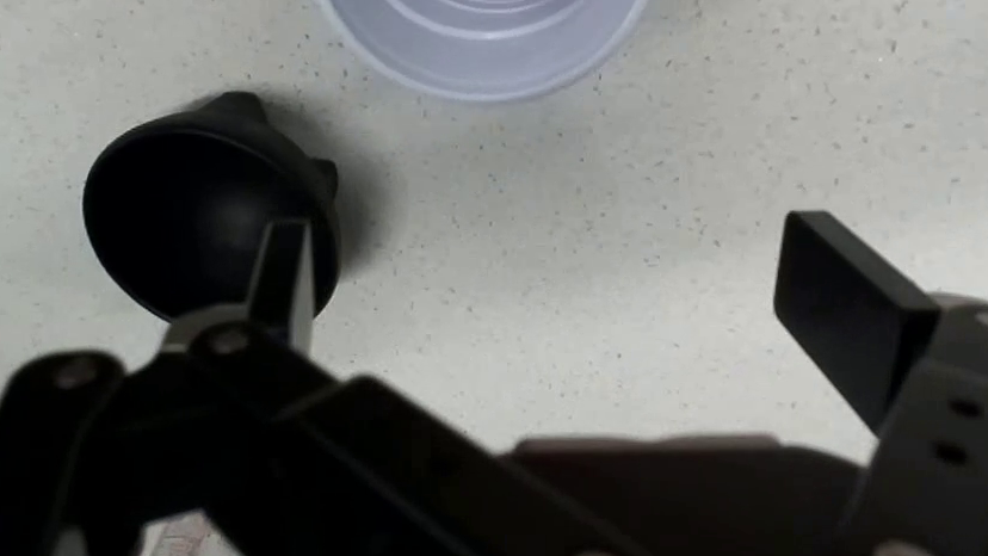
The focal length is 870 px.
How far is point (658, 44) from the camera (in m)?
0.364
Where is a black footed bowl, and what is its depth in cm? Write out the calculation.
Location: (196, 199)
Edge pixels: (82, 213), (335, 199)
Apparent size = √((335 − 82)² + (213 − 199)²) = 253 px
True size ≈ 12.0 cm
Depth = focal length × true size / apparent size = 870 × 12.0 / 253 = 41.3 cm
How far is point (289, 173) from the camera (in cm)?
36.6
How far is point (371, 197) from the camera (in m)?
0.439
